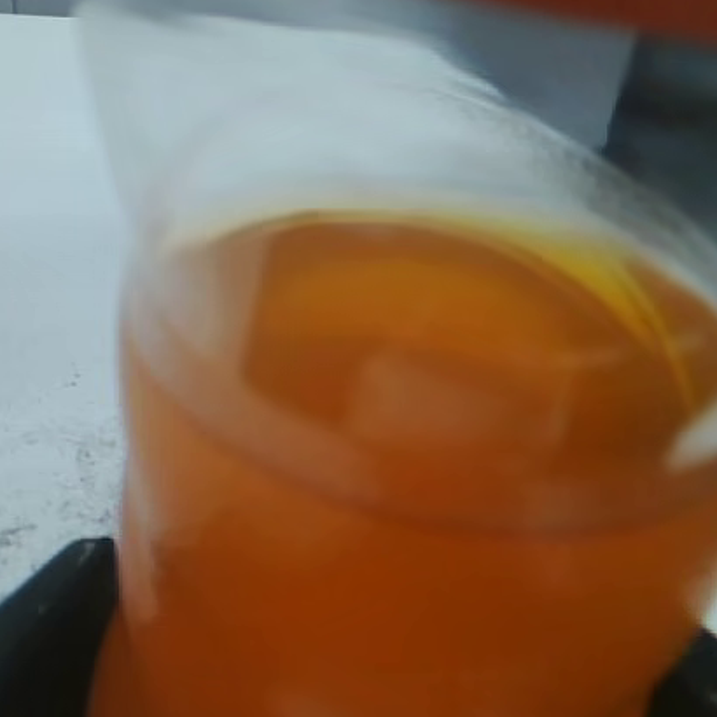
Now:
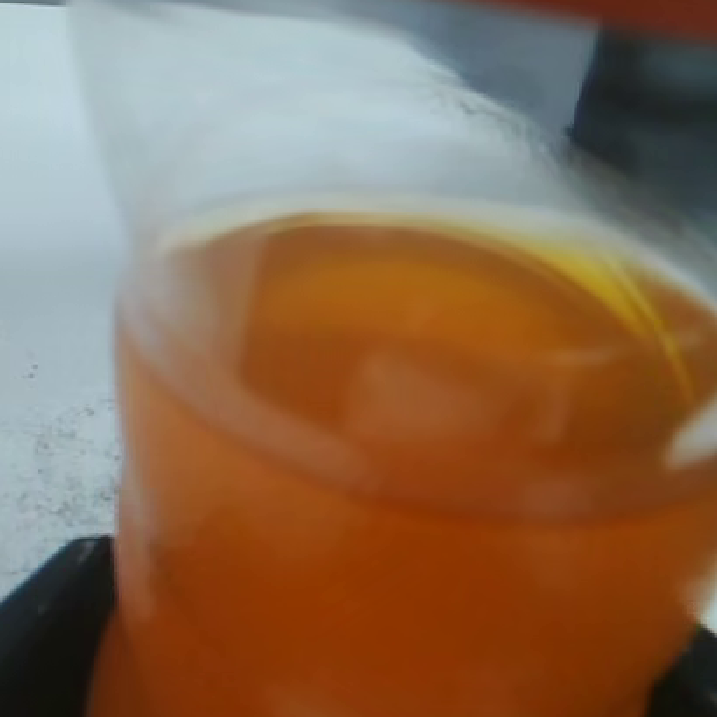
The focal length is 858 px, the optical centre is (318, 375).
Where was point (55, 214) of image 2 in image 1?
[93, 225]
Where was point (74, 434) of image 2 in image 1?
[114, 443]
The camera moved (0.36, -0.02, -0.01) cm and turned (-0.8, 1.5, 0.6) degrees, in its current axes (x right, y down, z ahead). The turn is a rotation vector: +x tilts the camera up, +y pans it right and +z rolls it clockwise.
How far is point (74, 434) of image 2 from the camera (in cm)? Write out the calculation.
Match in image 1: (114, 443)
Lens distortion: small
Corrected for the turn = (114, 443) rotated by (0.8, -1.5, -0.6) degrees = (91, 434)
Parallax in x = 91 - 74 = 17 px
Pixels from centre = 91 - 318 = -227 px
Depth = (focal length * move right - pixels from centre * move ahead) / parallax = (858 * 0.36 - (-227) * (-0.01)) / 17 = (308.88 - 2.27) / 17 = 306.61 / 17 = 18.0 cm
